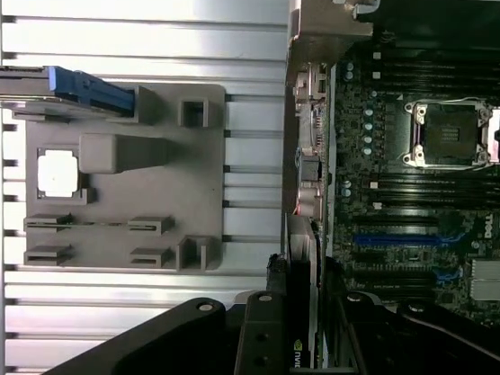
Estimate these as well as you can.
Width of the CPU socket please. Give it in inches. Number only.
3.2
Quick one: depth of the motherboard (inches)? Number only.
15.1
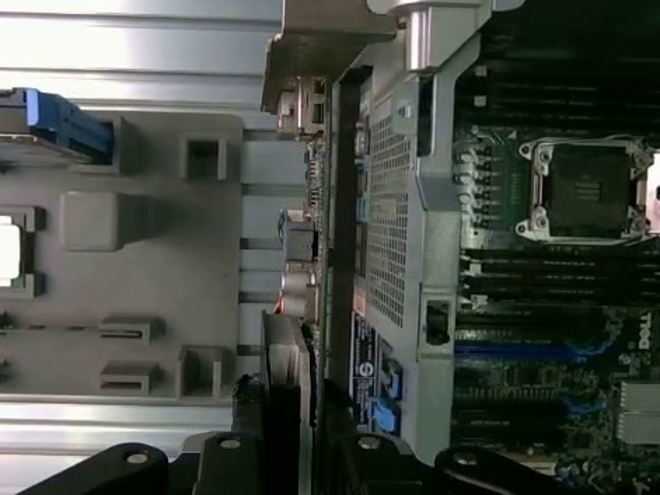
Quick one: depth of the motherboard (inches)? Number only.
15.2
